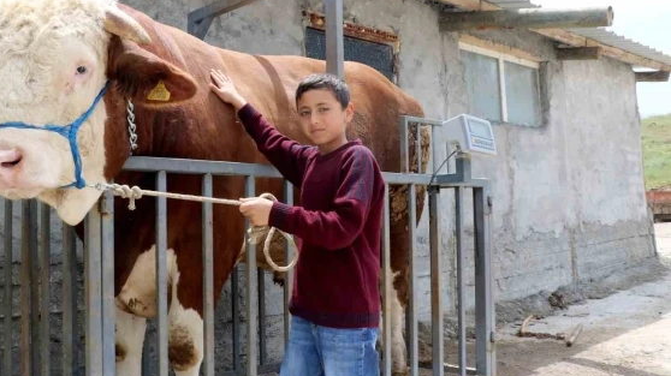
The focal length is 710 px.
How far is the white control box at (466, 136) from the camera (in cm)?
368.6
